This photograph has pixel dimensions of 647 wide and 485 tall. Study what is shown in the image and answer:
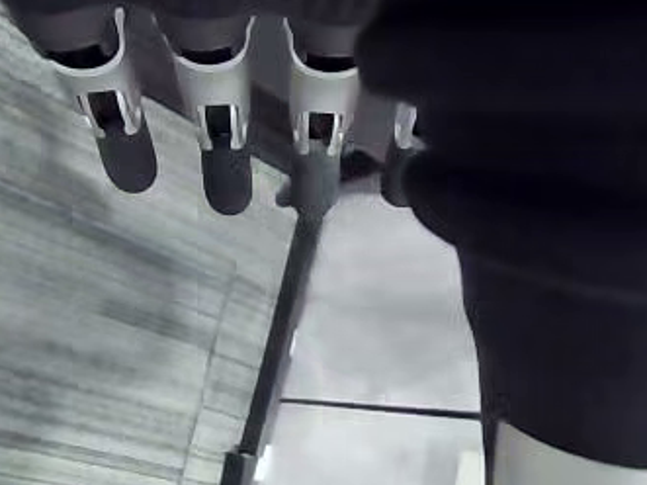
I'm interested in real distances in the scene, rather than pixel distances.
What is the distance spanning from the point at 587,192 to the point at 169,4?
6.7 centimetres

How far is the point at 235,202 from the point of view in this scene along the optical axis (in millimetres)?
204

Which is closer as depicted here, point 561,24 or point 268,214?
point 561,24

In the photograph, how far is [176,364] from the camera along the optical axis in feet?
2.190

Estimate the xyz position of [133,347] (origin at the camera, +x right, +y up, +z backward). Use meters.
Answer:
(-0.208, -0.115, -0.644)

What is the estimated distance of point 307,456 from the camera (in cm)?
63.0

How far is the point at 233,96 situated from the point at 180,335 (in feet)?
1.825

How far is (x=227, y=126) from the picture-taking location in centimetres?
17.2

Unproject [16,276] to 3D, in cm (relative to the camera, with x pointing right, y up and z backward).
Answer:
(-30.3, -3.5, -59.1)

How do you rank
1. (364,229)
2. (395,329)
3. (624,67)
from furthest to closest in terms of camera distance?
(364,229), (395,329), (624,67)

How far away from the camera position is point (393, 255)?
643mm

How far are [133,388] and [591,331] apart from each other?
64.6 centimetres

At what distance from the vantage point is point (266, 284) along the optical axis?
0.752 metres

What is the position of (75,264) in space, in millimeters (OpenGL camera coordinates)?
(-259, -25, -624)

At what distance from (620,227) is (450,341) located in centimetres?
49.4

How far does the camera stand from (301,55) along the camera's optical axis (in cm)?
12.6

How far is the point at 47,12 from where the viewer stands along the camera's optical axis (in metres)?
0.099

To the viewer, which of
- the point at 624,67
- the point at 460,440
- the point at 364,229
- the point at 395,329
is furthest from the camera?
the point at 364,229

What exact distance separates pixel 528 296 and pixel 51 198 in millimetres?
643

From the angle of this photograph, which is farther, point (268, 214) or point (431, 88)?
point (268, 214)

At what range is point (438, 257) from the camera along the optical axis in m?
0.581

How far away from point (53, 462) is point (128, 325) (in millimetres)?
153
